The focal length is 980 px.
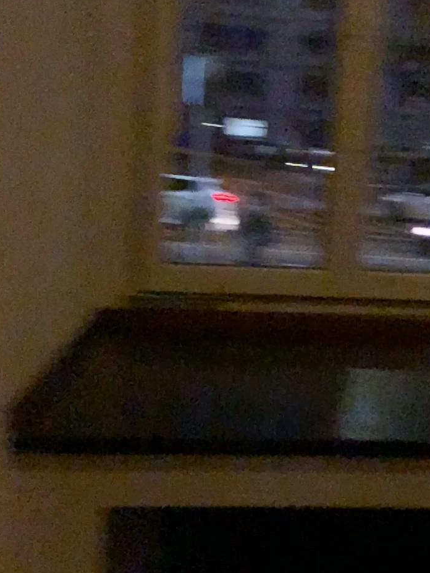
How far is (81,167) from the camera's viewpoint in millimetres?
2497

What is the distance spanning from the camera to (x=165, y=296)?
2.66 meters

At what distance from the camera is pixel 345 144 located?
2.67m

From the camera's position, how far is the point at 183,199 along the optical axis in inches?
105

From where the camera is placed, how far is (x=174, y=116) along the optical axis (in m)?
2.62

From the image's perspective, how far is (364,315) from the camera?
8.95ft

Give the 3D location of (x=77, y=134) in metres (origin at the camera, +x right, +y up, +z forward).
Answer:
(-0.34, 0.38, 2.47)

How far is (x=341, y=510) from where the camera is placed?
6.23ft

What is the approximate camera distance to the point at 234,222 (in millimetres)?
2675

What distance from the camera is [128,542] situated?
1968mm

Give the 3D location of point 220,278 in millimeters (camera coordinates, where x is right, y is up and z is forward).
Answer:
(16, 22, 2681)
